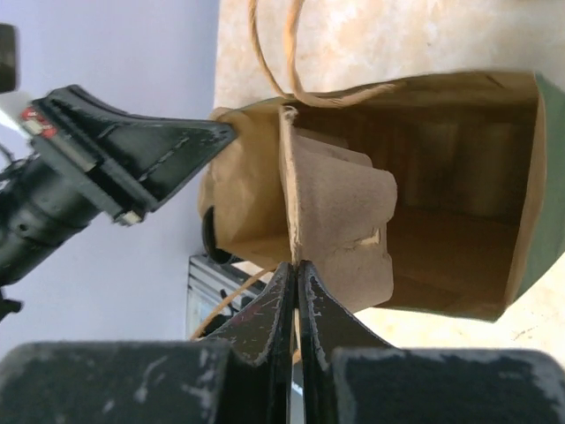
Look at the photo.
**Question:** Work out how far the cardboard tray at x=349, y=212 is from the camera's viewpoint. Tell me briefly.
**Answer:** Seen from the camera, the cardboard tray at x=349, y=212 lies at a depth of 16.0 centimetres.

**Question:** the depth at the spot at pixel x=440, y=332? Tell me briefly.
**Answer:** The estimated depth of the spot at pixel x=440, y=332 from the camera is 46.1 centimetres.

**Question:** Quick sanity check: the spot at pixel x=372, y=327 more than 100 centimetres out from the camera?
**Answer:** no

